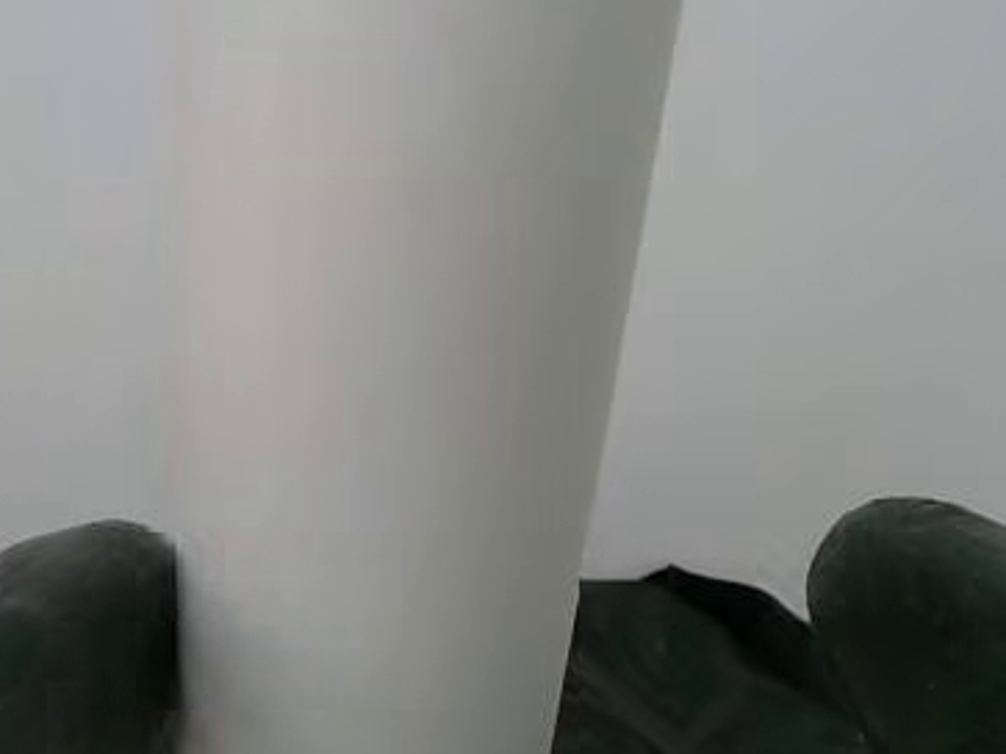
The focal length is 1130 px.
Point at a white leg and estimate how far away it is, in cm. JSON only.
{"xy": [442, 18], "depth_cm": 7.1}
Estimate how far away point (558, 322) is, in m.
0.082
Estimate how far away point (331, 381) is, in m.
0.080
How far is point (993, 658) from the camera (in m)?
0.074
